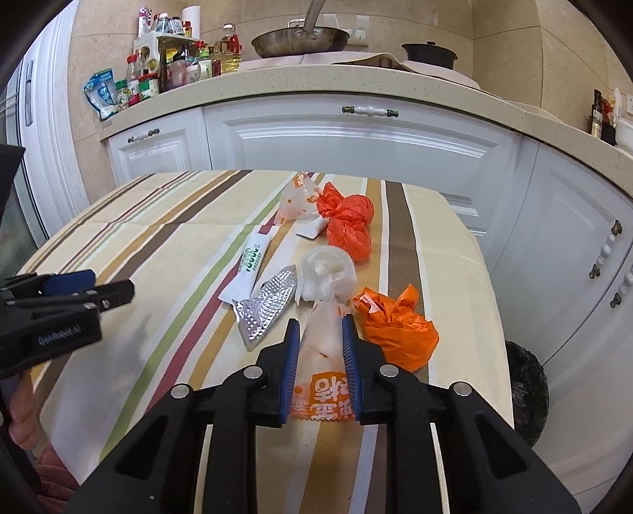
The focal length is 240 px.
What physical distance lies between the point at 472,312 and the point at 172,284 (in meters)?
0.268

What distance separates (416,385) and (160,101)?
717 mm

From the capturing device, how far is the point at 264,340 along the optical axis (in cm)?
15.7

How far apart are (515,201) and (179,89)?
0.904 m

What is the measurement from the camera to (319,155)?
0.517 meters

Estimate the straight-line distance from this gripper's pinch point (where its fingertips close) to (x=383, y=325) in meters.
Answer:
0.036

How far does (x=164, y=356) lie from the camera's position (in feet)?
0.464

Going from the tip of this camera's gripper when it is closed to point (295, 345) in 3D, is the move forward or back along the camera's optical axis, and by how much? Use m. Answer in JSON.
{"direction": "back", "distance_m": 0.028}

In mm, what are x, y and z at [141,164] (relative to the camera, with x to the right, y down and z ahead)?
(-531, -300, 532)

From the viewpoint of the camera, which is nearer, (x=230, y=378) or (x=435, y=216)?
(x=230, y=378)

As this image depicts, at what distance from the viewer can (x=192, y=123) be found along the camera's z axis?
0.466 m

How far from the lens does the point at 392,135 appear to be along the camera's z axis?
471mm

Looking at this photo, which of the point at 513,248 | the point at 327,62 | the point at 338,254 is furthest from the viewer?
the point at 513,248

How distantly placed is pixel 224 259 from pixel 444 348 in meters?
0.209

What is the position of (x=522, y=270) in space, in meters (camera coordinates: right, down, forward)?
(0.517, 0.013, 0.461)

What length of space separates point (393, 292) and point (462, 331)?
66 millimetres

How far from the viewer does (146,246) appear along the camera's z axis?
0.251 metres

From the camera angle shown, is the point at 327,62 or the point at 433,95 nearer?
the point at 433,95

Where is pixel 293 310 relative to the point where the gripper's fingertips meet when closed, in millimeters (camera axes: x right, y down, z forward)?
(-21, -4, 48)

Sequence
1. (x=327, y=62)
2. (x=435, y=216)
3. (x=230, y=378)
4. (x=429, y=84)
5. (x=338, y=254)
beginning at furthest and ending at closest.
(x=327, y=62)
(x=429, y=84)
(x=435, y=216)
(x=338, y=254)
(x=230, y=378)

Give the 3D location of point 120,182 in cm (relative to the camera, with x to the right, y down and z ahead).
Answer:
(-66.0, -27.7, 57.0)

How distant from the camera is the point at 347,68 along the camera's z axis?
1.207 ft

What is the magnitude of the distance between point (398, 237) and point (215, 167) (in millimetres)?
521

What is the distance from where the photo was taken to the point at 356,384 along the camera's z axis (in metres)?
0.076

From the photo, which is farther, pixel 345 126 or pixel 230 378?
pixel 345 126

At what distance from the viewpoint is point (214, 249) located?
0.789 feet

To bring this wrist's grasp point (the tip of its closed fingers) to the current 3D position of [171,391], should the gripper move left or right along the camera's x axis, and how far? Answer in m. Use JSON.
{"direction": "left", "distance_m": 0.051}
